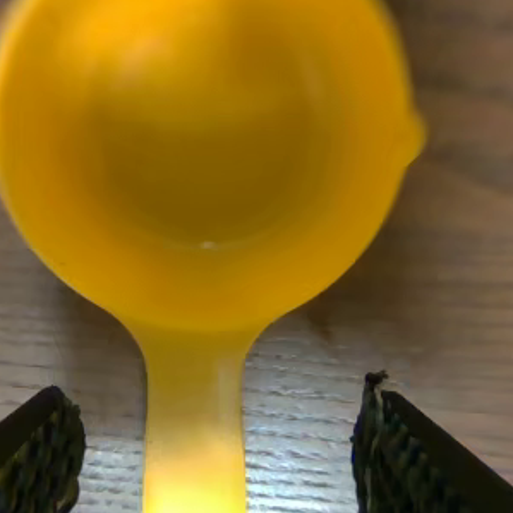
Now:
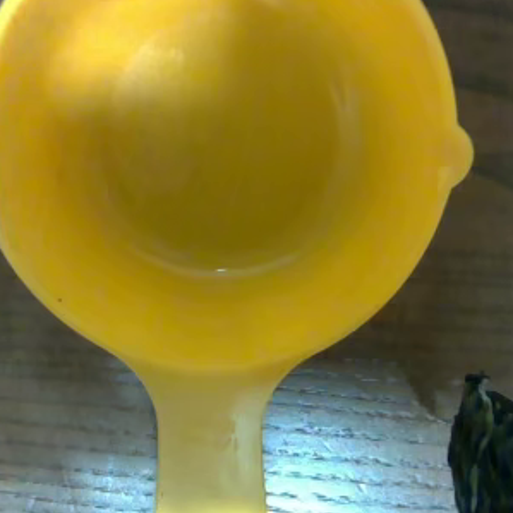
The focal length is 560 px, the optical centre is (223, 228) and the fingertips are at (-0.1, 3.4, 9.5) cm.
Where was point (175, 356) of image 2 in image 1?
[165, 316]
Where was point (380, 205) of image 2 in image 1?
[346, 184]
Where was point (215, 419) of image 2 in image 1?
[199, 370]
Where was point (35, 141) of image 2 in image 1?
[41, 124]
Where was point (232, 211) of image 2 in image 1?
[217, 190]
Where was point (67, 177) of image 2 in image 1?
[68, 158]
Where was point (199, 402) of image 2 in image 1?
[186, 355]
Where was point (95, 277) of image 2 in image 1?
[92, 246]
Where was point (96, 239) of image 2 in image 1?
[93, 214]
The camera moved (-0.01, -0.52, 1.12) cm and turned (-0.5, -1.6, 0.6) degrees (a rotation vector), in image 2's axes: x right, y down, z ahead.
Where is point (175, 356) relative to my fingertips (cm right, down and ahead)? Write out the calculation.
In image 1: (165, 316)
Lens distortion: small
Without the rotation = (165, 316) rotated by (0.5, 1.6, -0.6) degrees = (182, 311)
Shift in y = 311 - 356 = -45 px
Pixels from centre = 311 - 228 = 83 px
Depth = (focal length * move down - pixels from centre * move ahead) / shift = (560 * (-0.52) - 83 * 1.12) / (-45) = (-291.2 - 92.96) / (-45) = -384.16 / (-45) = 8.5 cm
Right of the camera = (x - centre x) * depth / focal length = (175 - 223) * 8.5 / 560 = -0.7 cm
Down from the camera = (y - centre y) * depth / focal length = (356 - 228) * 8.5 / 560 = 1.9 cm
Offset = (right, down, depth) - fingertips = (-0.7, 1.9, 8.5) - (-0.1, 3.4, 9.5) = (-0.6, -1.5, -1.0) cm
Is that point where the fingertips would close? maybe
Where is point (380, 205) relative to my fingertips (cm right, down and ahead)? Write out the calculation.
In image 1: (346, 184)
Lens distortion: small
Without the rotation = (346, 184) rotated by (0.5, 1.6, -0.6) degrees = (362, 177)
Shift in y = 177 - 205 = -28 px
Pixels from centre = 177 - 228 = -51 px
Depth = (focal length * move down - pixels from centre * move ahead) / shift = (560 * (-0.52) - (-51) * 1.12) / (-28) = (-291.2 - (-57.12)) / (-28) = -234.08 / (-28) = 8.4 cm
Right of the camera = (x - centre x) * depth / focal length = (380 - 223) * 8.4 / 560 = 2.4 cm
Down from the camera = (y - centre y) * depth / focal length = (205 - 228) * 8.4 / 560 = -0.3 cm
Offset = (right, down, depth) - fingertips = (2.4, -0.3, 8.4) - (-0.1, 3.4, 9.5) = (2.5, -3.7, -1.1) cm
Is that point where the fingertips would close? no
